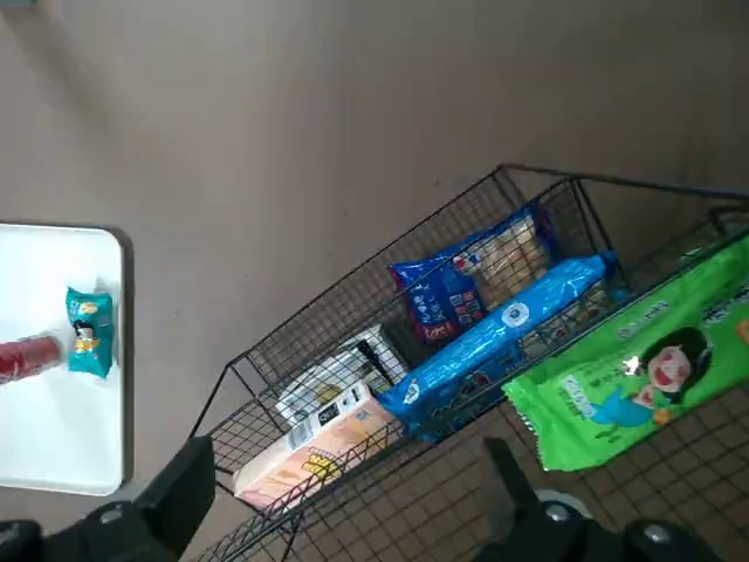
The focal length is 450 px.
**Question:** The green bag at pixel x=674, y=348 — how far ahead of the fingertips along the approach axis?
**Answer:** 3.2cm

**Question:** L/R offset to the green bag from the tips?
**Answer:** right by 13.1cm

